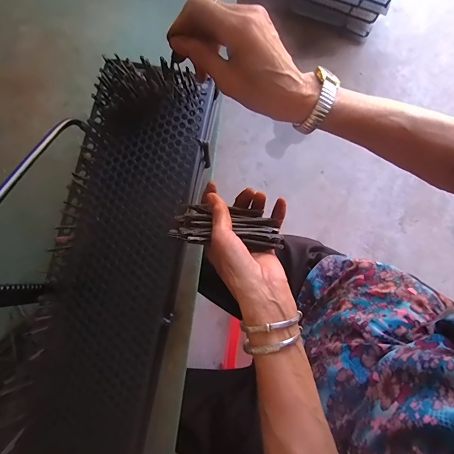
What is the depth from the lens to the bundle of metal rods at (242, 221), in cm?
35.2
